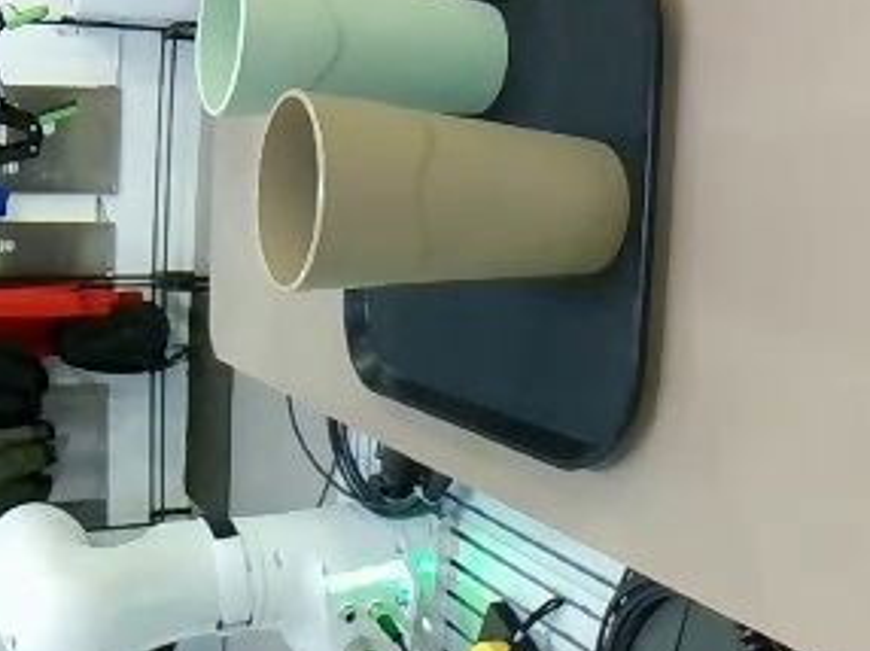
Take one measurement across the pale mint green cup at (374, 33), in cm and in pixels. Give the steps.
True size ~ 17.0 cm
Edges: (199, 33), (503, 33)
Size in the image = 503 - 199 = 304 px
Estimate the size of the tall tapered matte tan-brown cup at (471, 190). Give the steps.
True size ~ 17.0 cm
Edges: (260, 190), (628, 190)
Size in the image = 628 - 260 = 368 px
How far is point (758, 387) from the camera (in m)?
0.435
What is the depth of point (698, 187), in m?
0.461
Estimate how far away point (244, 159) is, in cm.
102.3
